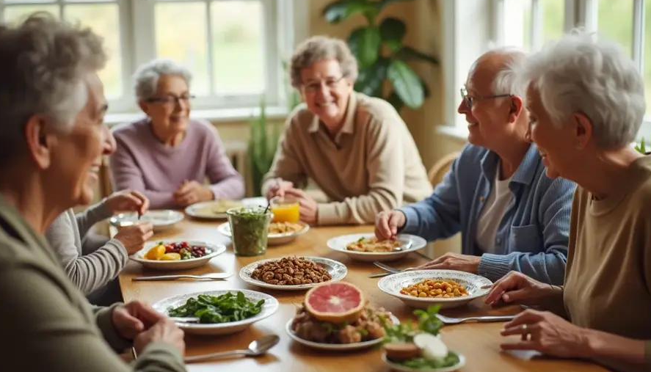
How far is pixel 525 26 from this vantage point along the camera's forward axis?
154 inches

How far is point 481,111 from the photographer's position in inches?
90.3

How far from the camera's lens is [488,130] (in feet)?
7.56

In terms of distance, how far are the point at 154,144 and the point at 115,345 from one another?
2044 millimetres

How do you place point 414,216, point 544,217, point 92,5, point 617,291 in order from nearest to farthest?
point 617,291
point 544,217
point 414,216
point 92,5

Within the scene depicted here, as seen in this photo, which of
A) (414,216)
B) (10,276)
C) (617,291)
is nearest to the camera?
(10,276)

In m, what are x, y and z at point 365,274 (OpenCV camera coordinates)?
(0.11, 0.24, 2.21)

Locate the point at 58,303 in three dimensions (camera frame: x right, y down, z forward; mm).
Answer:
(-386, 170, 1193)

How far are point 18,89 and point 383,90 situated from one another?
3.52 m

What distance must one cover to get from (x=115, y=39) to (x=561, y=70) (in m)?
3.47

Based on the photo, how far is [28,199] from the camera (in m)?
1.34

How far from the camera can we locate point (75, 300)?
51.0 inches

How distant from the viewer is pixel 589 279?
1.76 meters

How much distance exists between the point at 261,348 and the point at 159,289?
0.58 meters

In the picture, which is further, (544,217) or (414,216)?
(414,216)

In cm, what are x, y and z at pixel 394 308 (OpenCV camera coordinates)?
(16, 28, 189)

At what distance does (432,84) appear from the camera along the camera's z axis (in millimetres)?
4475

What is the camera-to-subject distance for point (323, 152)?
3375mm

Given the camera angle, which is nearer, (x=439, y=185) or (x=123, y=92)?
(x=439, y=185)

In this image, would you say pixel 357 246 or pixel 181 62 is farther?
pixel 181 62

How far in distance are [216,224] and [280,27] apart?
7.11ft

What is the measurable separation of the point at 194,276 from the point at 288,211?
59 centimetres

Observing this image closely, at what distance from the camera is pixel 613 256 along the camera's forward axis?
1.67 metres
